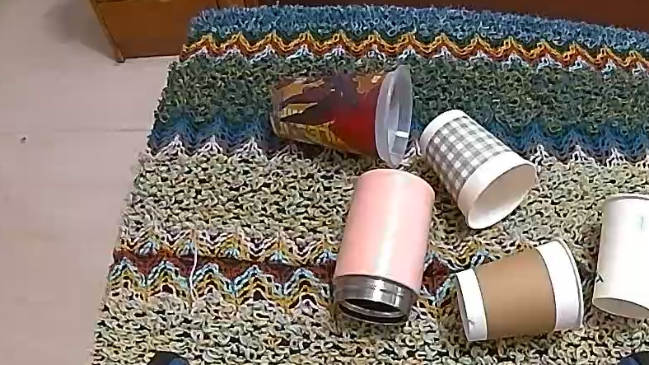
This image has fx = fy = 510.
(1) If you slide a card upward over the picture from the bottom, which of the grey checked paper cup at (476, 166) or the pink steel tumbler disappears later?
Solution: the grey checked paper cup
(2) If the photo is trimmed a little at a time from the top, which of the grey checked paper cup at (476, 166) or the pink steel tumbler gets cut off first?
Solution: the grey checked paper cup
(3) Starting above the brown-sleeved paper cup at (519, 292), does the gripper need to move right in the image to reach the white paper cup at (634, 255)?
Solution: yes
(4) Which of the two gets the larger horizontal pixel coordinate, the brown-sleeved paper cup at (519, 292) or the white paper cup at (634, 255)?
Solution: the white paper cup
